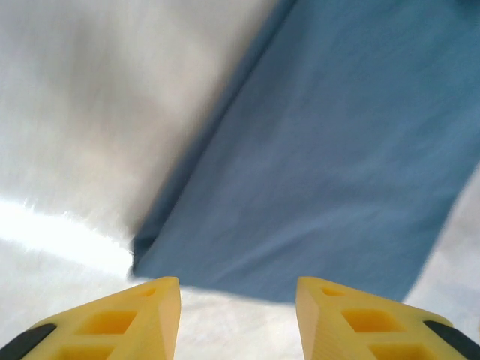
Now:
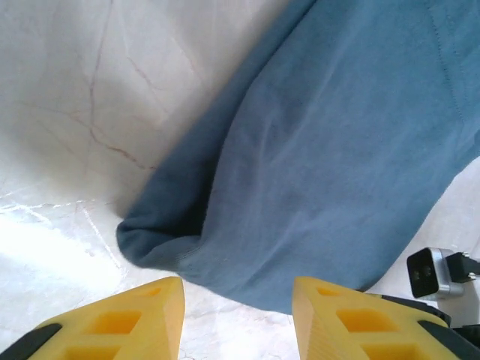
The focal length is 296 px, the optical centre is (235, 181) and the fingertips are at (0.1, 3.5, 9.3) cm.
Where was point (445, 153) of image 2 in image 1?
[452, 142]
